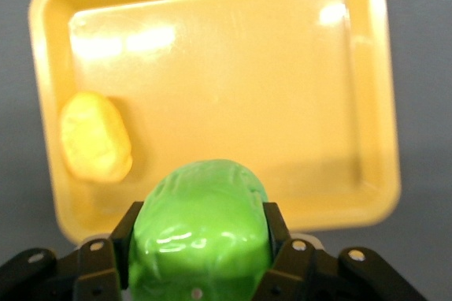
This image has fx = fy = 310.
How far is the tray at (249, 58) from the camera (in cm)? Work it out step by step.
True size ≈ 33.8 cm
Edges: (42, 117), (391, 78)
Apparent size = √((391 - 42)² + (117 - 78)²) = 351 px
Depth = focal length · true size / apparent size = 310 · 33.8 / 351 = 29.9 cm
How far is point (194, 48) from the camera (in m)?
0.311
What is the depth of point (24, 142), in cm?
32.4
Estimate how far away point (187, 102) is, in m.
0.314
